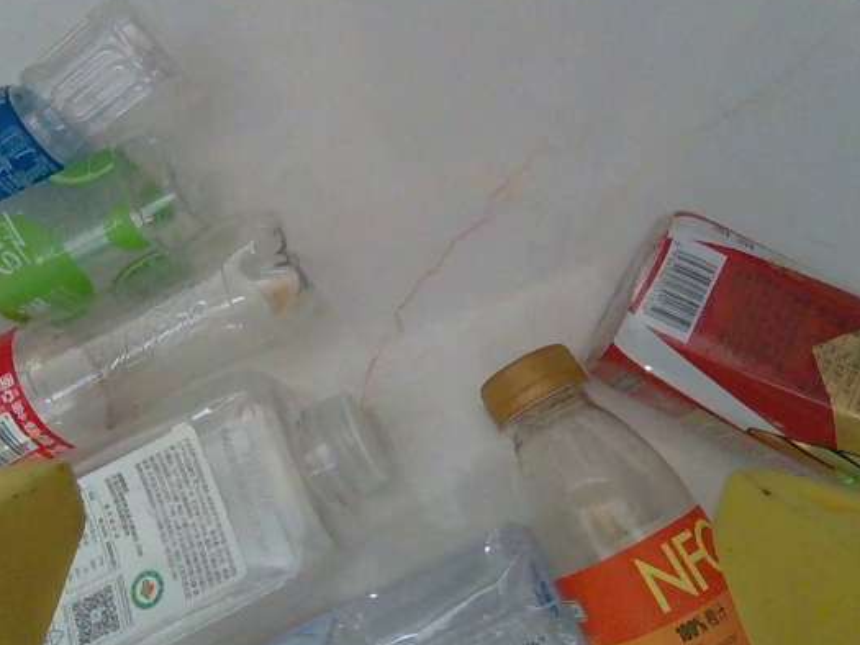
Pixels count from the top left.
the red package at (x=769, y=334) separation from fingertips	6.8 inches
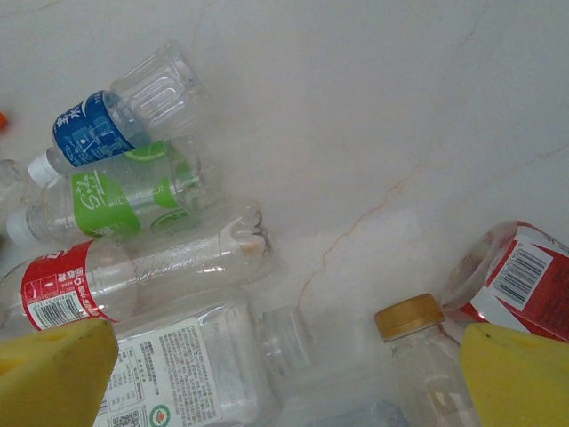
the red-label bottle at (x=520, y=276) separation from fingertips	6.0 inches
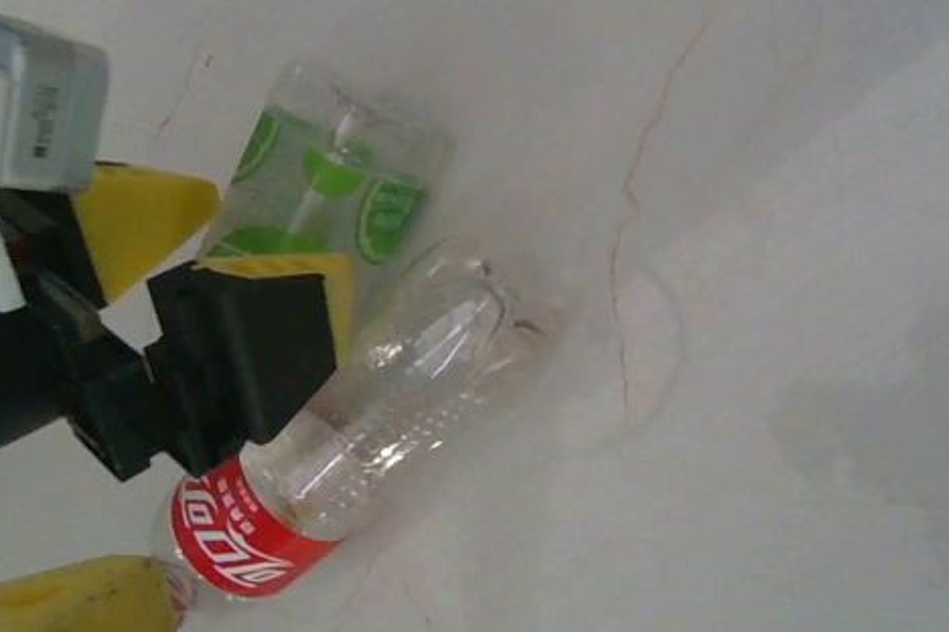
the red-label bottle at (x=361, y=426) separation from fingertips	8.0 inches
